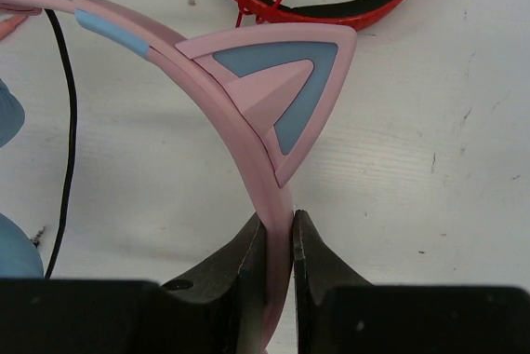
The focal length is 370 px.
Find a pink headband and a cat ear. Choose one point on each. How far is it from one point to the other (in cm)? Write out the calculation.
Pink headband: pixel (265, 83), depth: about 10.8 cm
Cat ear: pixel (282, 72), depth: about 10.7 cm
Gap in the image plane: about 0.6 cm
Depth gap = 10.8 - 10.7 = 0.1 cm
Distance = sqrt(gap in the image plane^2 + depth gap^2) = sqrt(0.6^2 + 0.1^2) = 0.6 cm
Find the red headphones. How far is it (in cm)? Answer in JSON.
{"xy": [358, 13], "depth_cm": 24.6}
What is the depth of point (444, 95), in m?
0.28
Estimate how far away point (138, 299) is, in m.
0.04
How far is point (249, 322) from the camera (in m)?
0.09
